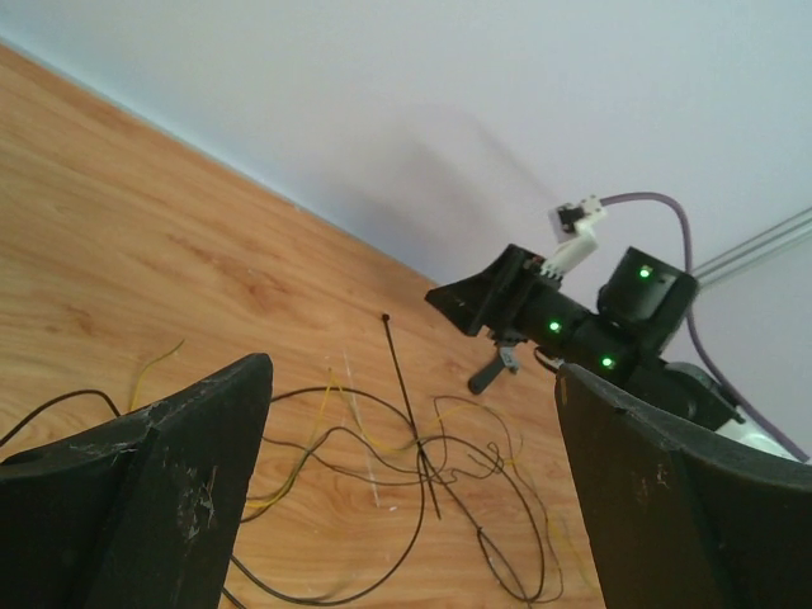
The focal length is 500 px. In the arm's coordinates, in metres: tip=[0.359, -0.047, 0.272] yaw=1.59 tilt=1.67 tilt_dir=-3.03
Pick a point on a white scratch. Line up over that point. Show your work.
White scratch: at (353, 405)
Spot straight below the gripper: (97, 583)
Gap right in the image ≈ 0.158 m
Gap up in the image ≈ 0.212 m
Image right, in the arm's axes = (cos(yaw), sin(yaw)) = (cos(1.59), sin(1.59)) = (-0.019, 1.000)
Image up, in the arm's axes = (-sin(yaw), cos(yaw)) = (-1.000, -0.019)
Move = gap right · image right + gap up · image up = 0.158 · (-0.019, 1.000) + 0.212 · (-1.000, -0.019) = (-0.215, 0.154) m
Target = tip + move = (0.359, -0.047) + (-0.215, 0.154) = (0.144, 0.107) m
Length of the move = √((-0.215)² + 0.154²) = 0.264 m
Lined up to begin with (within 0.02 m)? 0.264 ≥ 0.02, so no
